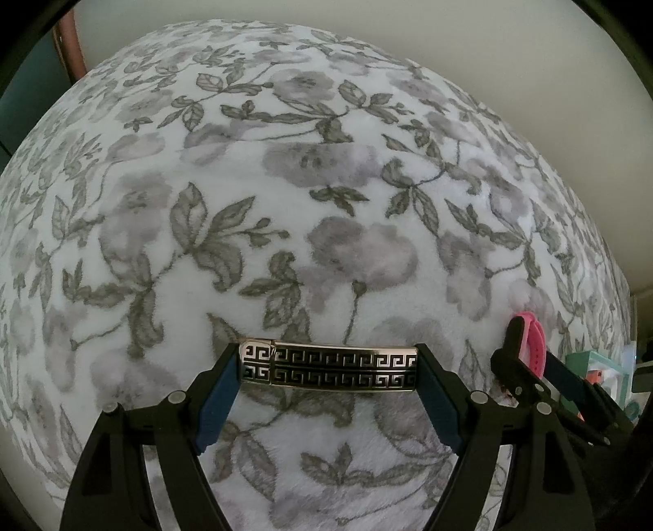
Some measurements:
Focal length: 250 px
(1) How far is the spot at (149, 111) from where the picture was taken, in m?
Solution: Approx. 0.155 m
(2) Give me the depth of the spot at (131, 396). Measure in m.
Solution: Approx. 0.101 m
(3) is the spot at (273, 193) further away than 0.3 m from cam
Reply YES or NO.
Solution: NO
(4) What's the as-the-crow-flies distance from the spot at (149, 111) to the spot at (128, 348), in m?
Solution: Approx. 0.215 m
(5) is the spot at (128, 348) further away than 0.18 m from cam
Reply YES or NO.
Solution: NO
